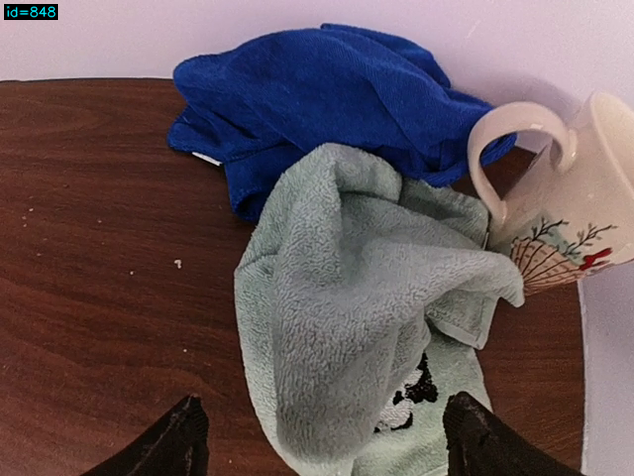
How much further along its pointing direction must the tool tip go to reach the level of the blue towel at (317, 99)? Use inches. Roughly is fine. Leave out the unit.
6

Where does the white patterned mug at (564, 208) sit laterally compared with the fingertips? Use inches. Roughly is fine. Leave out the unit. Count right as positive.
+5

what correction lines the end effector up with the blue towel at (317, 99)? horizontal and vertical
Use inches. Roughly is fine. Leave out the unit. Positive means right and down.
+0, -3

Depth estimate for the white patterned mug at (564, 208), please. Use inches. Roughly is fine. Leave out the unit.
6

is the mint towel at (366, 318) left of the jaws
No

